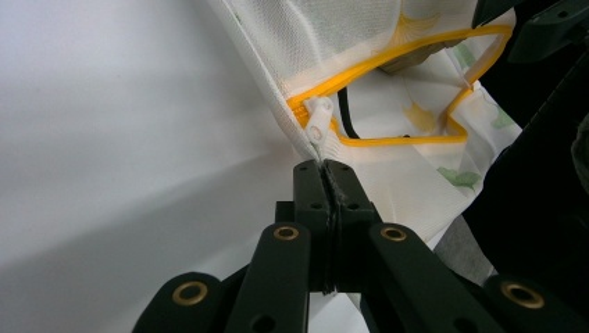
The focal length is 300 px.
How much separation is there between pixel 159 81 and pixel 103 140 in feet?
0.120

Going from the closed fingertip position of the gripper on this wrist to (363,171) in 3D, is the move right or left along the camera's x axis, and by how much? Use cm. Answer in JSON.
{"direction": "right", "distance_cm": 3.3}

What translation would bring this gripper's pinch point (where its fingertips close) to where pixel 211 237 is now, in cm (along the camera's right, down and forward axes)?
(-4.2, 2.1, 0.6)

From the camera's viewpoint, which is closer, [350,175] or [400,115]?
[350,175]

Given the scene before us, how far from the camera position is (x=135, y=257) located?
101 millimetres

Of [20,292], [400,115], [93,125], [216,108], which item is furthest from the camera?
[400,115]

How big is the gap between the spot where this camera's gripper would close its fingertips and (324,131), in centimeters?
2.6

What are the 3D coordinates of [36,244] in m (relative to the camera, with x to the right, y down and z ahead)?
(-0.075, 0.023, 0.087)

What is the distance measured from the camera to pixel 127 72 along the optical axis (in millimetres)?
123

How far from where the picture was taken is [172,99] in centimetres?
13.1

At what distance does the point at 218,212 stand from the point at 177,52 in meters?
0.078

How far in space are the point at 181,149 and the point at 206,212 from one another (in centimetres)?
2.9

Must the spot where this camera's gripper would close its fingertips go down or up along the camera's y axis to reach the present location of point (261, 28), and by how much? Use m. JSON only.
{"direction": "up", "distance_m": 0.066}

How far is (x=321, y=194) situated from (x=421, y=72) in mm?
245

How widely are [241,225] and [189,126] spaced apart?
48 mm

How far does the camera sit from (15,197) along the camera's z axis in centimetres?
8.9

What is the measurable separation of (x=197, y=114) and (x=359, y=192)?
84 millimetres

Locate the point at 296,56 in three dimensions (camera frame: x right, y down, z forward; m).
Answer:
(0.001, -0.050, 0.136)

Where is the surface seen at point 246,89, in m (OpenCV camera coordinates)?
(-0.025, -0.041, 0.159)

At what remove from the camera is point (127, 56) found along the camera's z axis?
125mm

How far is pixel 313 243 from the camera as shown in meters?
0.079

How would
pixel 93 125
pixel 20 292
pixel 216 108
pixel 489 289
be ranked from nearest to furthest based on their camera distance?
pixel 489 289 < pixel 20 292 < pixel 93 125 < pixel 216 108

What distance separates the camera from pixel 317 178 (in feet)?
0.316

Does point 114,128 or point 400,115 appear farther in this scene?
point 400,115

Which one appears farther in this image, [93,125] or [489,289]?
[93,125]

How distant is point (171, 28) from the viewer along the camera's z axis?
0.469 ft

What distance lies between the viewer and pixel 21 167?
0.092 m
